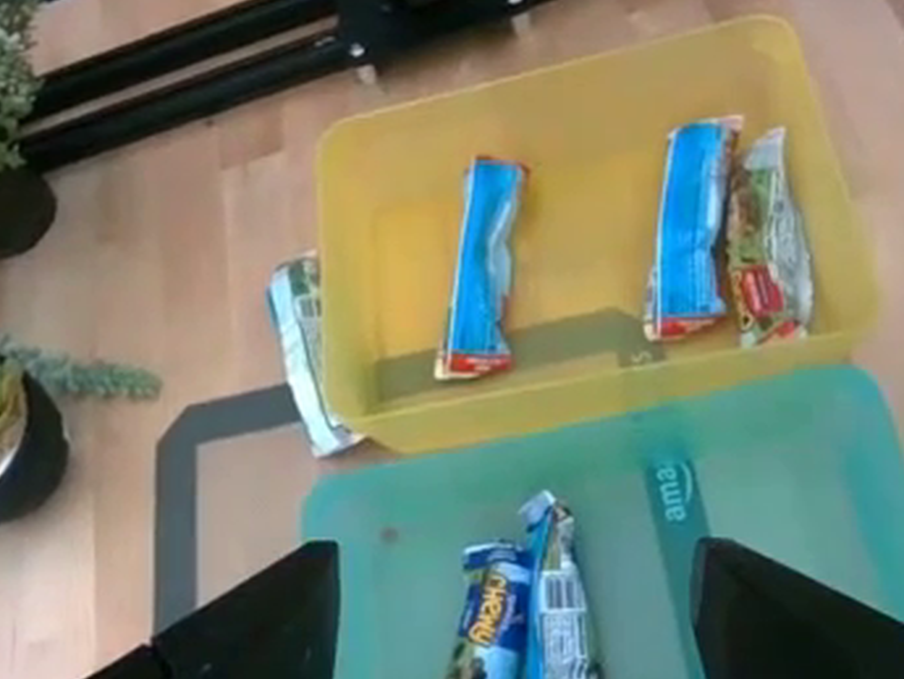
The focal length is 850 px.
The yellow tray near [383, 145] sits 48.2 centimetres from the camera.
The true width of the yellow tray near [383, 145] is 26.2 centimetres.
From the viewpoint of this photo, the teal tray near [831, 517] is 39.4 centimetres away.
